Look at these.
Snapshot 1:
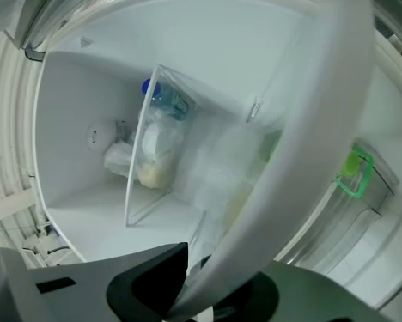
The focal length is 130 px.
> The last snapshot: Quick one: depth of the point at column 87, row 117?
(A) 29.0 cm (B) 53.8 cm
(A) 29.0 cm
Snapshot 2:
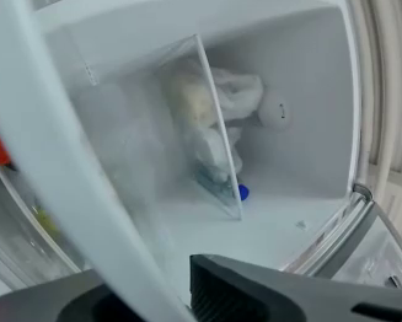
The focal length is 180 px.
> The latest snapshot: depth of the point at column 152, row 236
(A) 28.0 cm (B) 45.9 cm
(B) 45.9 cm
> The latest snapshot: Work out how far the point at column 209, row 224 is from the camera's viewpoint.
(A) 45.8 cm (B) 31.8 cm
(A) 45.8 cm
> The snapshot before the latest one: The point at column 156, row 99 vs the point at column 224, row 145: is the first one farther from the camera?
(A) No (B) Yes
(A) No
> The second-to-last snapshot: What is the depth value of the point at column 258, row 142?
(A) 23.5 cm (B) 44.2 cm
(B) 44.2 cm
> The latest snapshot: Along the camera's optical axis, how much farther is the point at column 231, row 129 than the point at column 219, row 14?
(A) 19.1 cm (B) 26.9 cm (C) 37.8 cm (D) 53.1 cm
(B) 26.9 cm
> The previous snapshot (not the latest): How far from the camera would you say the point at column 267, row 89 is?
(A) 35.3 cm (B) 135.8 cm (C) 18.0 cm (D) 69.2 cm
(C) 18.0 cm
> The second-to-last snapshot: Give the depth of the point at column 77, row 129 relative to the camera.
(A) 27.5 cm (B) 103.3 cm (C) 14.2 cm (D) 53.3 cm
(A) 27.5 cm
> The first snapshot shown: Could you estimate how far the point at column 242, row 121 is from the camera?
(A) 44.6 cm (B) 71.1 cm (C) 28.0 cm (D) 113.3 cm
(A) 44.6 cm
